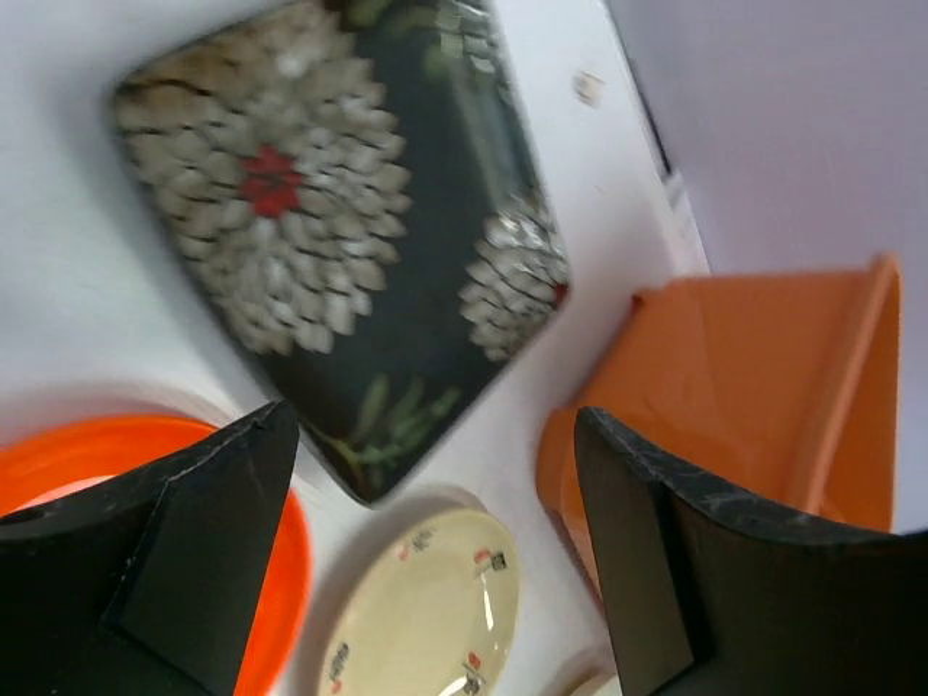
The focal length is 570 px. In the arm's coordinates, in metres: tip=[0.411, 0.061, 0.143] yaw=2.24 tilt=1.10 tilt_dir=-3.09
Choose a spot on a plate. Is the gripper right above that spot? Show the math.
Plate: pixel (427, 624)
Where the gripper would land: (224, 381)
Error right in the picture: about 0.116 m
Error up in the picture: about -0.152 m
Picture right, in the arm's axes = (cos(yaw), sin(yaw)) = (cos(2.24), sin(2.24)) = (-0.620, 0.784)
Picture up, in the arm's axes = (-sin(yaw), cos(yaw)) = (-0.784, -0.620)
Move = error right * picture right + error up * picture up = 0.116 * (-0.620, 0.784) + (-0.152) * (-0.784, -0.620) = (0.047, 0.185) m
New position = tip + move = (0.411, 0.061) + (0.047, 0.185) = (0.458, 0.246) m
Length of the move = sqrt(0.047^2 + 0.185^2) = 0.191 m
Lined up (within 0.02 m)? 0.191 >= 0.02, so no
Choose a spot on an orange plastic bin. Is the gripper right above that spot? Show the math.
Orange plastic bin: pixel (761, 377)
Where the gripper would land: (224, 381)
Error right in the picture: about 0.247 m
Error up in the picture: about -0.010 m
Picture right, in the arm's axes = (cos(yaw), sin(yaw)) = (cos(2.24), sin(2.24)) = (-0.620, 0.784)
Picture up, in the arm's axes = (-sin(yaw), cos(yaw)) = (-0.784, -0.620)
Move = error right * picture right + error up * picture up = 0.247 * (-0.620, 0.784) + (-0.010) * (-0.784, -0.620) = (-0.145, 0.200) m
New position = tip + move = (0.411, 0.061) + (-0.145, 0.200) = (0.266, 0.261) m
Length of the move = sqrt((-0.145)^2 + 0.200^2) = 0.247 m
Lined up (within 0.02 m)? 0.247 >= 0.02, so no
